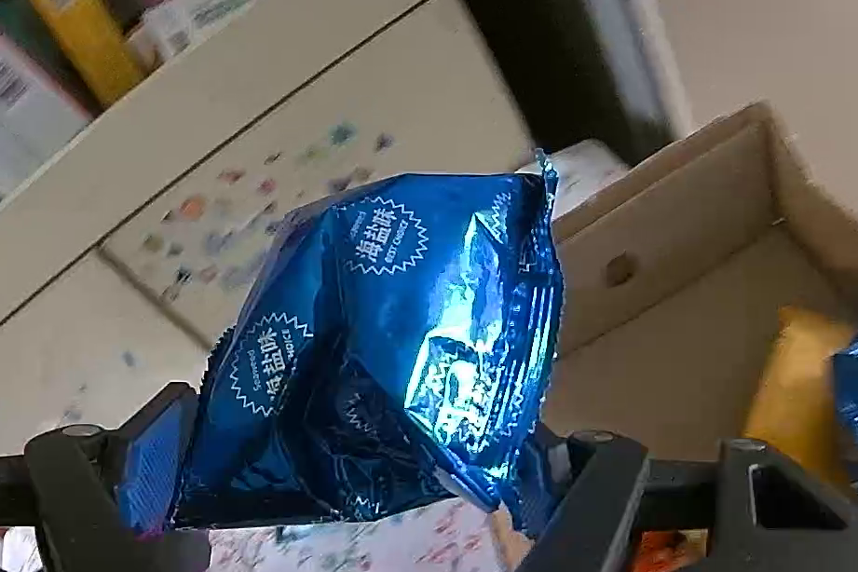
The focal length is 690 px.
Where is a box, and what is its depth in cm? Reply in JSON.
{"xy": [686, 256], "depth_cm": 30.1}
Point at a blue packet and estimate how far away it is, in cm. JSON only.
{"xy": [339, 378], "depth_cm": 11.4}
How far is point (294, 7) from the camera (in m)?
0.367
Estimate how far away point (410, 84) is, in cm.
41.0
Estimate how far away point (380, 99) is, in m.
0.409
